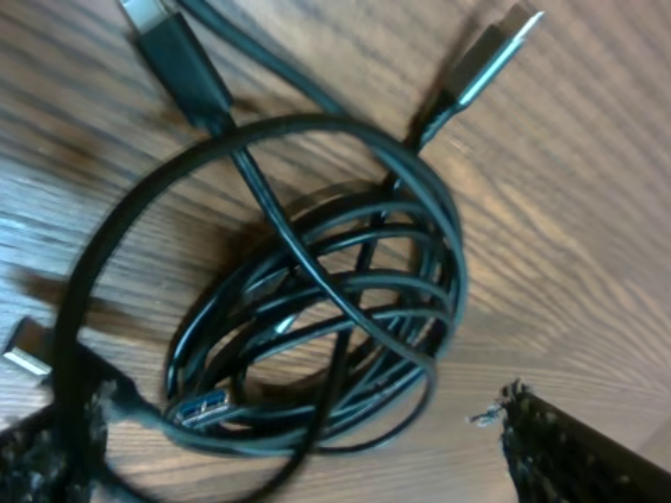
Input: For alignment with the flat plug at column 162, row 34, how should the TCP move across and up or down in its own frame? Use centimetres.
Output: 3.0 cm to the left; 7.2 cm up
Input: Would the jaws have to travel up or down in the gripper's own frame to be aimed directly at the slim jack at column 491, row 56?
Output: up
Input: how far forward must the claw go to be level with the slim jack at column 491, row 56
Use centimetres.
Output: 7.2 cm
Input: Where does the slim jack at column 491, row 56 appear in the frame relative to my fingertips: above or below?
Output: above
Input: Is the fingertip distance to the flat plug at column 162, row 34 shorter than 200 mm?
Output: yes
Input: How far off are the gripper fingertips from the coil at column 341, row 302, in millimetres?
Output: 47 mm
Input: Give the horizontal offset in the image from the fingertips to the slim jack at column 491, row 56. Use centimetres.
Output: 5.4 cm to the right
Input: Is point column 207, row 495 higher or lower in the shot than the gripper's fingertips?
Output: lower
